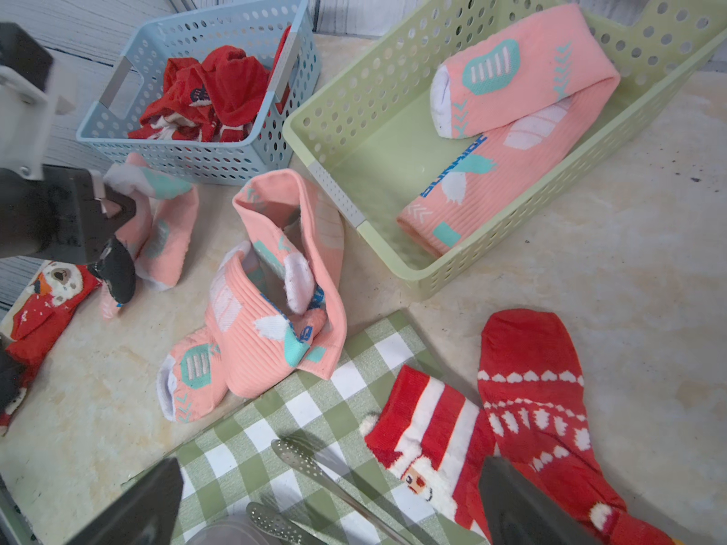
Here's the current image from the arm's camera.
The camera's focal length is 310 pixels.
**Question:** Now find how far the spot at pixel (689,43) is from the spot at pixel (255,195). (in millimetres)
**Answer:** about 362 millimetres

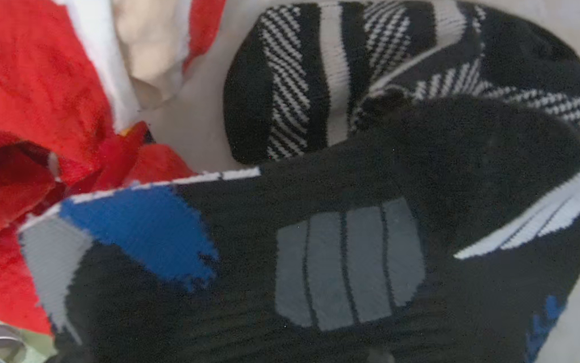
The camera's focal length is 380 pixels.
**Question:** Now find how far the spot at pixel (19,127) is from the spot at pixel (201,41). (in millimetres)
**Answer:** about 81 millimetres

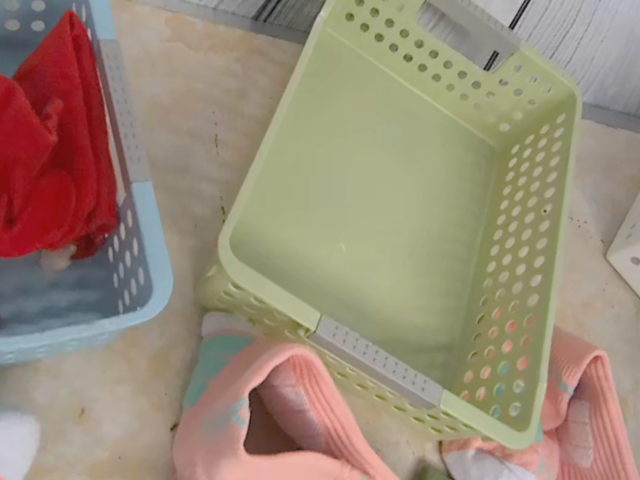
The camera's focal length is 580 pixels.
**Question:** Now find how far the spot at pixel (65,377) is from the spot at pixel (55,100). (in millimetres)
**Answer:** about 141 millimetres

